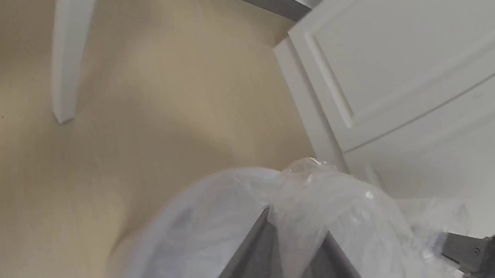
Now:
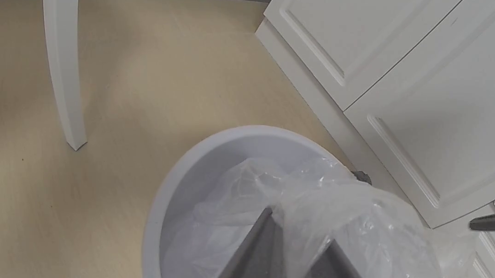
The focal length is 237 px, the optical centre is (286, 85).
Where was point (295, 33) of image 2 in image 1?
[314, 61]
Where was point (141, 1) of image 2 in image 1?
out of view
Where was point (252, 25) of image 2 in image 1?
[272, 40]
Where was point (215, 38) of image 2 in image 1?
[234, 43]
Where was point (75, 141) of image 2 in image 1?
[62, 113]
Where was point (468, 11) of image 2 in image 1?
[494, 88]
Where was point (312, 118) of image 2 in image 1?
[308, 150]
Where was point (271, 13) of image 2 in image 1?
[296, 33]
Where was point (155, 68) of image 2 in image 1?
[166, 58]
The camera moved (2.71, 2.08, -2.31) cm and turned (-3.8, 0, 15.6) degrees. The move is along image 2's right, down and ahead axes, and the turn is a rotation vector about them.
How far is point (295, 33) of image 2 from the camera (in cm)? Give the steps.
In image 1: (314, 61)
Lens distortion: small
Corrected for the turn = (314, 61) rotated by (3.8, 0, -15.6) degrees = (305, 38)
Shift in x = 305 - 295 = 10 px
Pixels from centre = 305 - 286 = 19 px
Depth = (focal length × move right - pixels from centre × move ahead) / shift = (237 × 2.71 - 19 × (-2.31)) / 10 = (642.27 - (-43.89)) / 10 = 686.16 / 10 = 68.6 cm
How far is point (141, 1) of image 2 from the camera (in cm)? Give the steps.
In image 1: out of view, so can't triangulate
Depth by eye ≈ 59.5 cm
